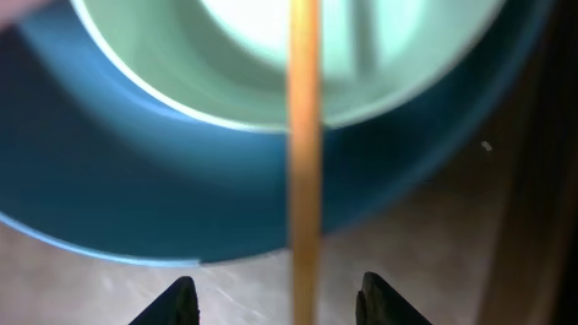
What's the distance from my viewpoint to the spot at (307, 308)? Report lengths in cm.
It's 14.8 cm away.
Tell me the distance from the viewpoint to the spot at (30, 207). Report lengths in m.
Close to 0.108 m.
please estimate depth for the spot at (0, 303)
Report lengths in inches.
About 6.1 in from the camera.
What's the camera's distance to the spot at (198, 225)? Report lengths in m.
About 0.114 m from the camera.
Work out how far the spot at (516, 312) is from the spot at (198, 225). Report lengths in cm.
11.0 cm or so.
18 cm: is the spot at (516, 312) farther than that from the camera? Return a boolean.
False
